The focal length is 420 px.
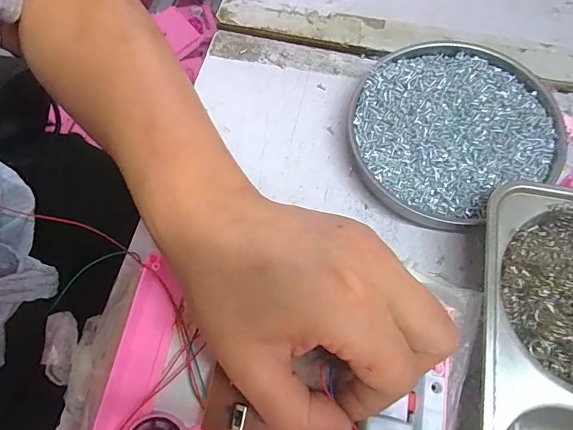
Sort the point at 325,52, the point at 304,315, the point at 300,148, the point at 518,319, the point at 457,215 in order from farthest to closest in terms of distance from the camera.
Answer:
the point at 325,52 → the point at 300,148 → the point at 457,215 → the point at 518,319 → the point at 304,315

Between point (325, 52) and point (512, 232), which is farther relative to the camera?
point (325, 52)

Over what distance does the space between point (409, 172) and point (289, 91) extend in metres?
0.112

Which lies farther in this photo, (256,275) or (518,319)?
(518,319)

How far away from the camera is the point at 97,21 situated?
8.99 inches

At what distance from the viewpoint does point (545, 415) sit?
22.6 cm

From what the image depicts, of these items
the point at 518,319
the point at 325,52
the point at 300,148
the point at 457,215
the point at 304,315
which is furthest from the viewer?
the point at 325,52

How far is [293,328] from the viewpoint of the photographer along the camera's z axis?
0.504ft

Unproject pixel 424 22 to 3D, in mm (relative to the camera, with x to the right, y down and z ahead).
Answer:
(109, -152, 335)

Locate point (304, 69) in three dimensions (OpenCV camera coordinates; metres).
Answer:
(0.014, -0.113, 0.330)

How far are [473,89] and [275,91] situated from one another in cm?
14.1

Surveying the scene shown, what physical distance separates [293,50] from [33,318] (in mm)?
423

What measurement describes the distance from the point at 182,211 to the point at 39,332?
42.3 cm

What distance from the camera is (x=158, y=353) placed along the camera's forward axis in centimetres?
22.3

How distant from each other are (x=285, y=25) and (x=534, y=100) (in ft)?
0.627

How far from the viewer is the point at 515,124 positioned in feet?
0.912

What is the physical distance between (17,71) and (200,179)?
0.303 meters

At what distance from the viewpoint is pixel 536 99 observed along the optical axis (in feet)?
0.938

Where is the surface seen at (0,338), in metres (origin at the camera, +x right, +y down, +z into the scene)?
(-0.187, 0.081, 0.275)

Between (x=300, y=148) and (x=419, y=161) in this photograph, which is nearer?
(x=419, y=161)

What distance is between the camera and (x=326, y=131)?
0.308 metres

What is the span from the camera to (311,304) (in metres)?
0.150

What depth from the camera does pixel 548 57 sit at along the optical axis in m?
0.322
